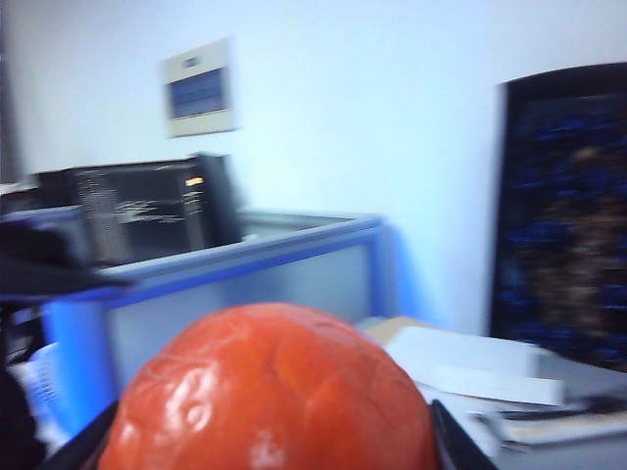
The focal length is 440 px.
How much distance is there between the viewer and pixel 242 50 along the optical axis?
47.23 inches

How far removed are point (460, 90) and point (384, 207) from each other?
27.9cm

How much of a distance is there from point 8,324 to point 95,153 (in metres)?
1.972

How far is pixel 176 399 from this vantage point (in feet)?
0.264

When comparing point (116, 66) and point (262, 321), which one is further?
point (116, 66)

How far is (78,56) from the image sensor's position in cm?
188.6

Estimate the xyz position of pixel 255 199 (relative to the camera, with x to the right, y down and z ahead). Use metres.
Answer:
(-0.181, -0.097, 1.258)

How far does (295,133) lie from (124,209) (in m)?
0.542

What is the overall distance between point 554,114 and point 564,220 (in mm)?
157

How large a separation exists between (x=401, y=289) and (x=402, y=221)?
14.9 cm

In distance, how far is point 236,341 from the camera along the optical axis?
0.089 metres

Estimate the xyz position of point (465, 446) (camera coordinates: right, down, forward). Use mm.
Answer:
(27, 39, 83)

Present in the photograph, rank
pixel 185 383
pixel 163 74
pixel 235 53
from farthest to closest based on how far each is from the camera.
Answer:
pixel 163 74 → pixel 235 53 → pixel 185 383

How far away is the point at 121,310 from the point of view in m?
0.547

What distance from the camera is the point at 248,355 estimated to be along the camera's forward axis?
8.5 cm

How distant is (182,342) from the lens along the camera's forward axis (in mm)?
98

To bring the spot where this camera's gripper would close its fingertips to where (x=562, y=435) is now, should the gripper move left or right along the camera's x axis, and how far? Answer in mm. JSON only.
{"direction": "right", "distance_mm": 194}

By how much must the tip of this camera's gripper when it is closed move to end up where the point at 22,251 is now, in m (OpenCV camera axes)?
(-0.103, -0.031, 0.072)

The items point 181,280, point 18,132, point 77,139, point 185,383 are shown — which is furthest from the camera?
point 18,132

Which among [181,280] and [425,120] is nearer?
[181,280]

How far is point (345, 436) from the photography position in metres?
0.076

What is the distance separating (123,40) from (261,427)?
6.024ft

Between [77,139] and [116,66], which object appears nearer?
[116,66]

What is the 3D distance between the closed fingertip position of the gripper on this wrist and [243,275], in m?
0.599

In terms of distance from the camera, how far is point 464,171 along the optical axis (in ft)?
2.731

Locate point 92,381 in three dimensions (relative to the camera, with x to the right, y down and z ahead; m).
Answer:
(-0.253, 0.165, 0.500)

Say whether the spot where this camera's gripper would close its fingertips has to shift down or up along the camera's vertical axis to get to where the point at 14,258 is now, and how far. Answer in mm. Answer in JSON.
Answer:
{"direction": "up", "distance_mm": 28}
